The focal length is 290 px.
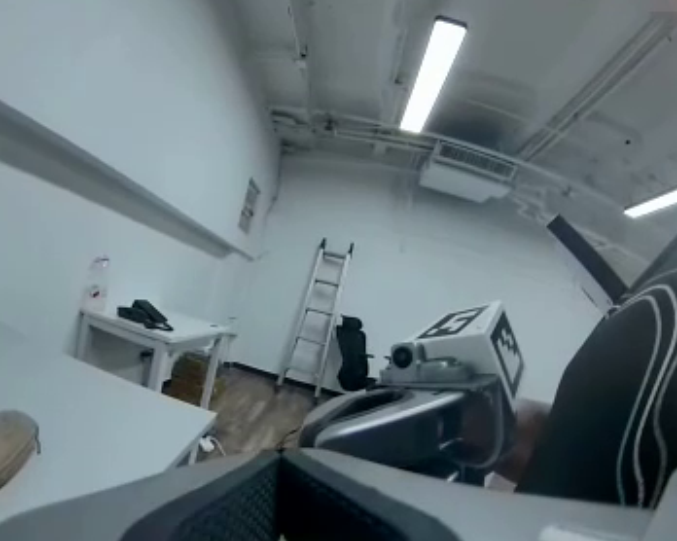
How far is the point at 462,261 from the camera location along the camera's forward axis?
11.818 feet

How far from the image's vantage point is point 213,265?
266.8 cm

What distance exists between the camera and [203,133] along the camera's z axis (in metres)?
1.770

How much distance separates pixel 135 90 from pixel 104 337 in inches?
51.26

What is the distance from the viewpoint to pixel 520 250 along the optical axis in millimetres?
3646

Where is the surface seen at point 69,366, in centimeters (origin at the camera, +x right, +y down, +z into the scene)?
(-69.3, 23.3, 53.9)

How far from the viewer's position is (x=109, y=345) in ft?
4.399

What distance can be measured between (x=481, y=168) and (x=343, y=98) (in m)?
1.568

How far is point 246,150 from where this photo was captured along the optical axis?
8.393ft

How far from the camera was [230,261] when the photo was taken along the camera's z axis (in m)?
3.007

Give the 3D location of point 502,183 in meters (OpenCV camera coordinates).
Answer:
(1.811, -0.973, 3.114)

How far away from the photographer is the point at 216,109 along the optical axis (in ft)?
6.107

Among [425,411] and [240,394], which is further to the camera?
[240,394]

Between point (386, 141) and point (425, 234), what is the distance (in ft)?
3.906

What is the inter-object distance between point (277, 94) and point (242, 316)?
2.516 m

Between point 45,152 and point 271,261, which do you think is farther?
point 271,261

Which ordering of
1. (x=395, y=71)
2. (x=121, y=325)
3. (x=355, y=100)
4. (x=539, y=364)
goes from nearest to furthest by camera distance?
(x=121, y=325)
(x=395, y=71)
(x=355, y=100)
(x=539, y=364)

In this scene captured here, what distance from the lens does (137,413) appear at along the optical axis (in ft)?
1.558

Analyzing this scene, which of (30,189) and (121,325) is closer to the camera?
(30,189)

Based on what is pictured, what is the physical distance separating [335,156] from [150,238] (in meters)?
2.750

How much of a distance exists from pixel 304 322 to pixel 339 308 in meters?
0.447

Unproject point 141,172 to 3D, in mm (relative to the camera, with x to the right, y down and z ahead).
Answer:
(-969, -531, 1264)

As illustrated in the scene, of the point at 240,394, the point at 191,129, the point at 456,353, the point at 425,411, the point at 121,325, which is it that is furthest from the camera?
the point at 240,394
